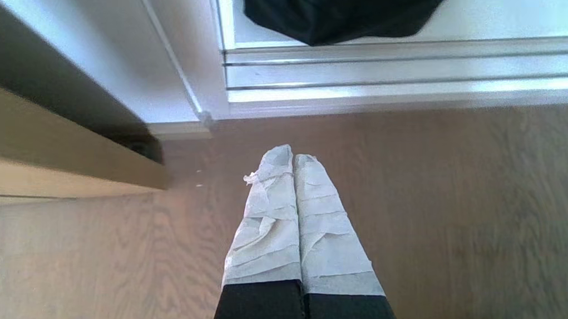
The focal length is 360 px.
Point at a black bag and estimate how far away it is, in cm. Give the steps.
Position in the image: (324, 6)
Opposite edges: (245, 8), (435, 8)
Apparent size = 435 − 245 = 190 px
True size ≈ 30.2 cm
Distance from the camera = focal length × true size / apparent size = 360 × 30.2 / 190 = 57.2 cm
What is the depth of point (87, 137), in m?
0.32
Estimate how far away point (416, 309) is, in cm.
66.2
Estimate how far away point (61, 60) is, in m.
0.34
